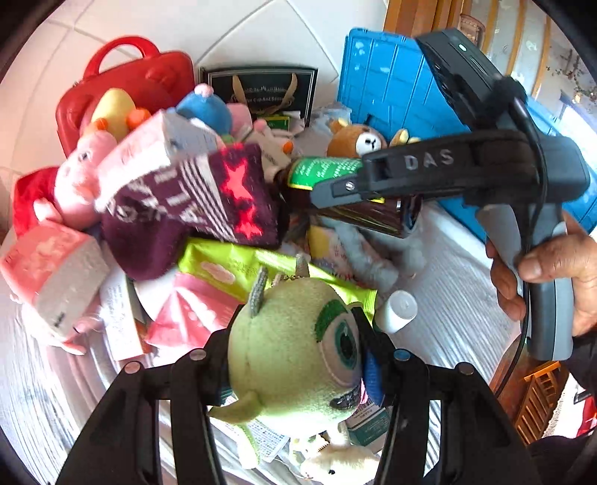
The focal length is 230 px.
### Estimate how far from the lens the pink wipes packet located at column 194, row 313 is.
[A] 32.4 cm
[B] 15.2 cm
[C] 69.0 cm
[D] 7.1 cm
[B] 15.2 cm

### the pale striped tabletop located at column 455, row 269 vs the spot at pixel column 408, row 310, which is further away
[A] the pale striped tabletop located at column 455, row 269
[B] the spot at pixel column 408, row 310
[A] the pale striped tabletop located at column 455, row 269

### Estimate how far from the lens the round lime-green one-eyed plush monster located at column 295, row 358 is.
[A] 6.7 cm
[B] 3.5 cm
[A] 6.7 cm

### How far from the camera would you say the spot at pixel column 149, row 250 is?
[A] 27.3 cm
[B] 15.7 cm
[B] 15.7 cm

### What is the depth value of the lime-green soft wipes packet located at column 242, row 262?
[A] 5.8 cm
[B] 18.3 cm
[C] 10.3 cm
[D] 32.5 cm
[B] 18.3 cm

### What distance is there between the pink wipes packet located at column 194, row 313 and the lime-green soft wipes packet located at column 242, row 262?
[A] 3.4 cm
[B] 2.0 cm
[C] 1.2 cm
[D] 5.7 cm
[D] 5.7 cm

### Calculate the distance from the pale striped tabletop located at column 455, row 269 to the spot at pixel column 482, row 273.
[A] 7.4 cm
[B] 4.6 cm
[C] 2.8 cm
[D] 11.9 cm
[A] 7.4 cm

